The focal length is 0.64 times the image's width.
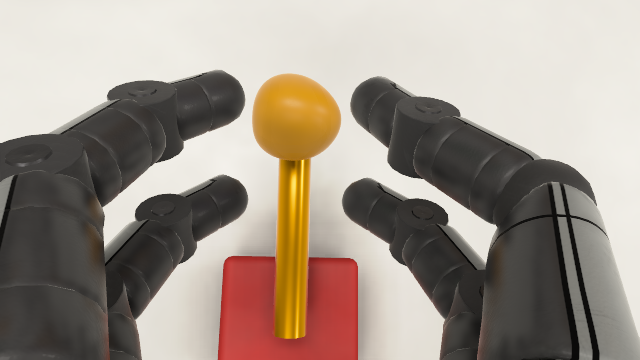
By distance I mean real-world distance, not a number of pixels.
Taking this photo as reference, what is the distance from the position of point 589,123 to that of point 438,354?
241 mm

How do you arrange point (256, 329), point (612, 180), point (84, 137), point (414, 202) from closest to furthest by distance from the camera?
point (84, 137), point (414, 202), point (256, 329), point (612, 180)

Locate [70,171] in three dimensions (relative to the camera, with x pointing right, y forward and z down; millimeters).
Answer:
(-44, 73, -2)

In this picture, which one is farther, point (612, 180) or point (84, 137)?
point (612, 180)

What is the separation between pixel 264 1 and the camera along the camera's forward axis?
0.368 m

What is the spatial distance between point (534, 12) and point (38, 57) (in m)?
0.437

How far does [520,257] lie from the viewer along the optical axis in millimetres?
62

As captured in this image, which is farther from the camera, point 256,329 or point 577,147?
point 577,147

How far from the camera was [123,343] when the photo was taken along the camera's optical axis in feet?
0.289

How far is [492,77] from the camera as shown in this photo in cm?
37.0

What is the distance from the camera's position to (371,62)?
36.4 cm

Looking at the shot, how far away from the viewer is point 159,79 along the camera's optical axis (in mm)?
347

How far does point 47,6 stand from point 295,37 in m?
0.211

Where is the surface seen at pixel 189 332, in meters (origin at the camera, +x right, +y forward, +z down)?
(-0.098, 0.311, 0.114)

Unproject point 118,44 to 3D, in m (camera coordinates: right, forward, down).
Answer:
(-0.170, 0.350, -0.114)

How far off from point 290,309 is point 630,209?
0.310 meters

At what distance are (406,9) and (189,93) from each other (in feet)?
1.050

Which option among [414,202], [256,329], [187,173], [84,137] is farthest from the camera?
[187,173]

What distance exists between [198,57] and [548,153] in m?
0.312

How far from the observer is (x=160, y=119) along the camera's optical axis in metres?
0.101

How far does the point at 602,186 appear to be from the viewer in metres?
0.358

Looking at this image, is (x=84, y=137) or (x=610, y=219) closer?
(x=84, y=137)

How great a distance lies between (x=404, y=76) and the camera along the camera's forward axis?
14.32 inches
